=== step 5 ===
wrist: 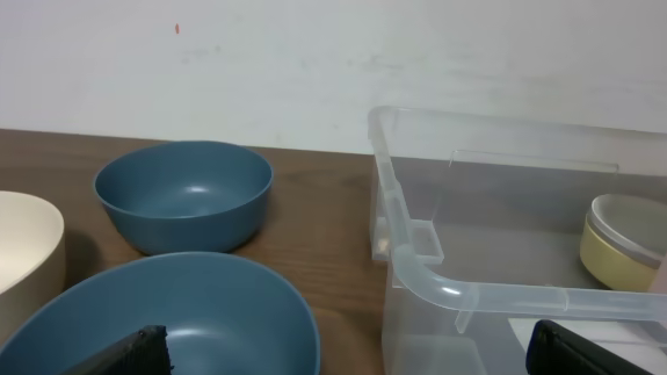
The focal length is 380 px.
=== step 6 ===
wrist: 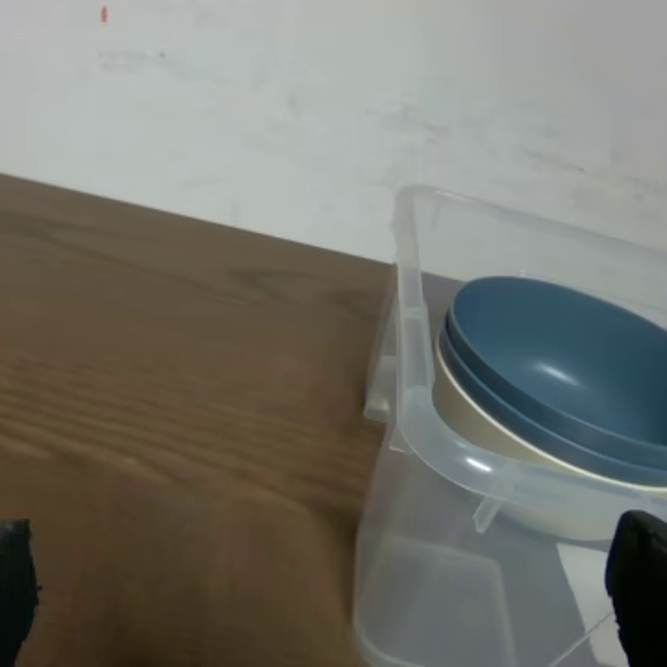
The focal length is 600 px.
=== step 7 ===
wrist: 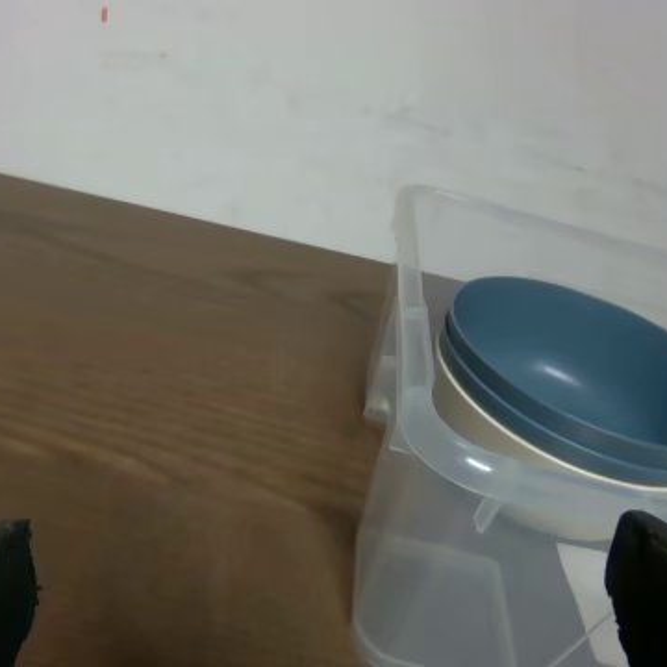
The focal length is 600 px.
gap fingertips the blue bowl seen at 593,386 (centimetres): 35.1
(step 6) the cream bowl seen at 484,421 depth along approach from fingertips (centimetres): 18.1
